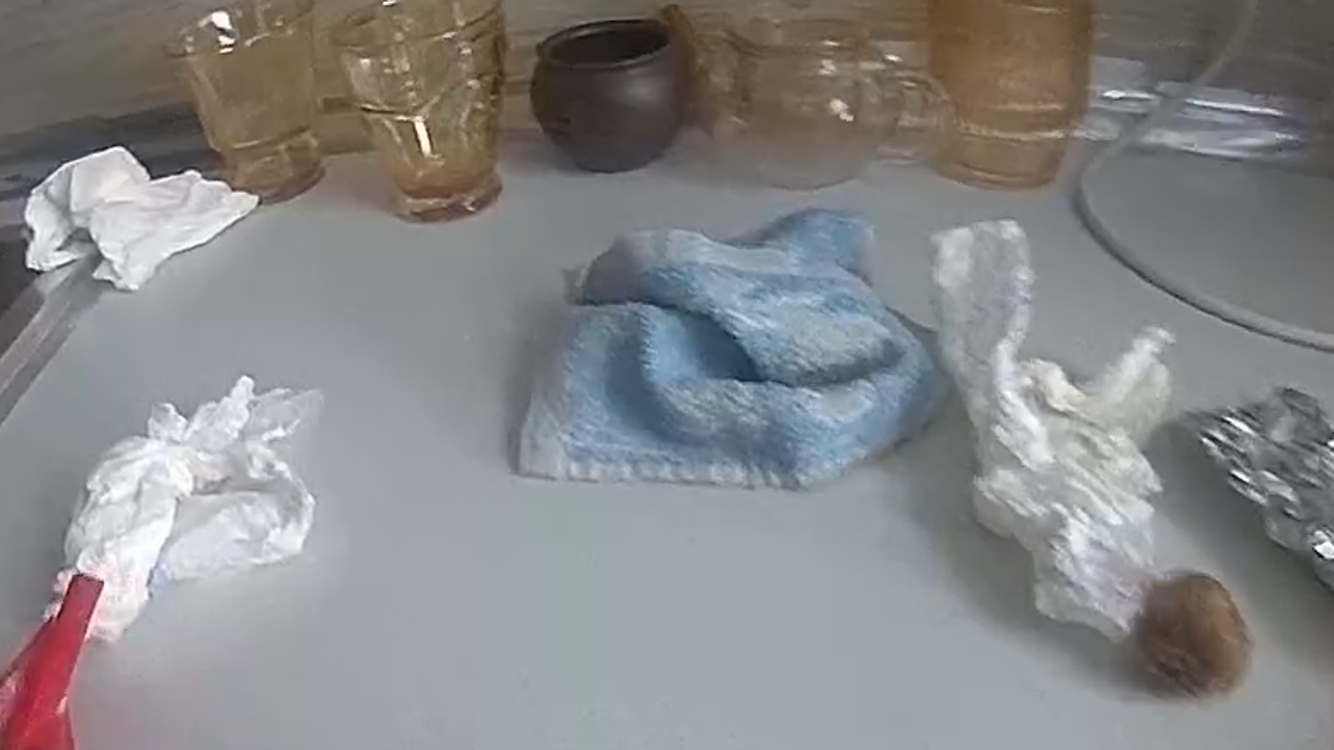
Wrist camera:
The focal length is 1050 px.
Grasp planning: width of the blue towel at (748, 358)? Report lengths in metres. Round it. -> About 0.07 metres.
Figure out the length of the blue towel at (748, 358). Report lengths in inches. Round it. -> About 4 inches.
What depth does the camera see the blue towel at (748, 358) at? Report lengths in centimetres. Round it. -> About 30 centimetres.
